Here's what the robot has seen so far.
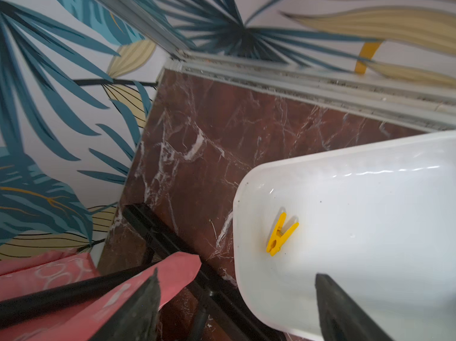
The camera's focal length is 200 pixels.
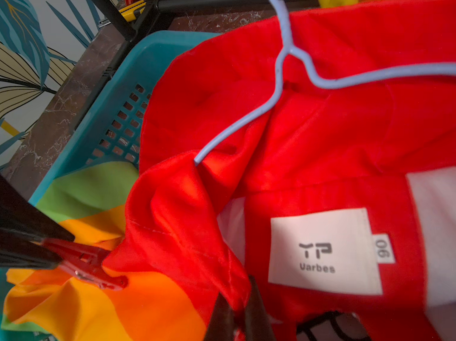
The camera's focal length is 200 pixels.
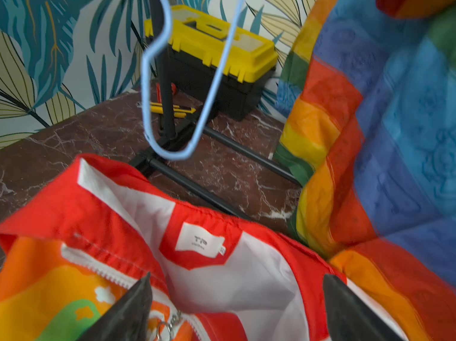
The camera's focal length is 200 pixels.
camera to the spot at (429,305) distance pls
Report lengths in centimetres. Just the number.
16.7
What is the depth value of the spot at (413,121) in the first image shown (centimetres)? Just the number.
21.6
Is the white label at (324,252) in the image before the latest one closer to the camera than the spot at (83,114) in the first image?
Yep
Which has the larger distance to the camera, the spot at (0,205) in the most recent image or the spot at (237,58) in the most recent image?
spot at (237,58) in the most recent image
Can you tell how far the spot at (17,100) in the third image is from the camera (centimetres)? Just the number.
47.5
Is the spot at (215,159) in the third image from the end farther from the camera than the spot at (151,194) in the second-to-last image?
Yep
